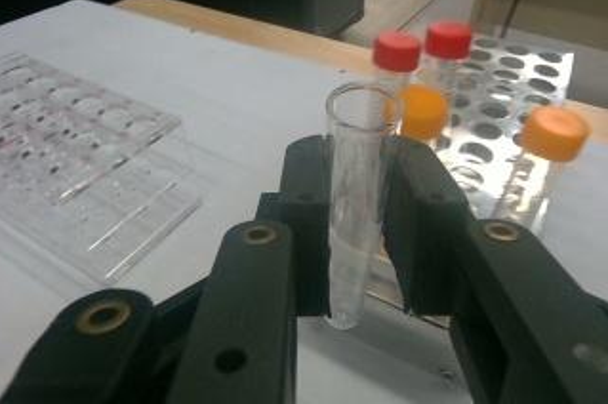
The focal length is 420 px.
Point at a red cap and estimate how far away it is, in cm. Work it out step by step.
Location: (397, 46)
Edges: (374, 52), (420, 52)
Size in the image = 420 − 374 = 46 px
Physical size ≈ 2.0 cm
Distance from the camera = focal length × physical size / size in the image = 420 × 2.0 / 46 = 18.3 cm
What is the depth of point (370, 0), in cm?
252.7
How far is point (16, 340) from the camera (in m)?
0.214
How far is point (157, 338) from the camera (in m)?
0.060
